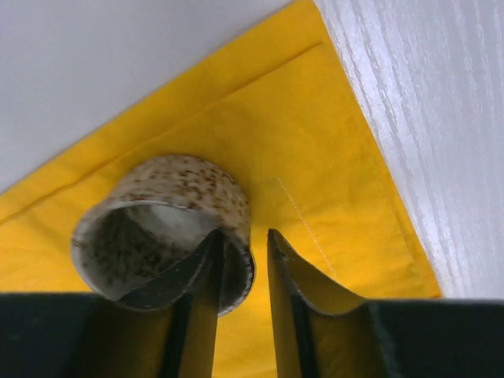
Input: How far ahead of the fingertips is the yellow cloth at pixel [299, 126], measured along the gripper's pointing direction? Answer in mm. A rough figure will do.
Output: approx. 21 millimeters
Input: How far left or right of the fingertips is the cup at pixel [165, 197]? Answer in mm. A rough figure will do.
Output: 26 millimeters left
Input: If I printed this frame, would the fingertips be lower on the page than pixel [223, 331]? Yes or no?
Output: no
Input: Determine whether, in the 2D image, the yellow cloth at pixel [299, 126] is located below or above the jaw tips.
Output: above
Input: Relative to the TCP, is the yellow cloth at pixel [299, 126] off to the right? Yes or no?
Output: yes
